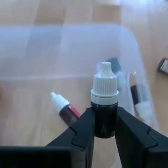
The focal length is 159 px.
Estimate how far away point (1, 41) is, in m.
0.23
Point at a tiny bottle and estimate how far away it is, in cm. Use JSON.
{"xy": [66, 109], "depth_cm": 17.5}
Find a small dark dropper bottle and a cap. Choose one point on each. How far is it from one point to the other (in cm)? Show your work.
Small dark dropper bottle: at (104, 115), depth: about 9.3 cm
Cap: at (104, 88), depth: about 9.3 cm
Offset across the image: about 1.6 cm
Depth offset = 9.3 - 9.3 = 0.0 cm
Total distance = sqrt(offset across the image^2 + depth offset^2) = sqrt(1.6^2 + 0.0^2) = 1.6 cm
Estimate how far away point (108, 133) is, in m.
0.09
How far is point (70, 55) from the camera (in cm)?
22.7
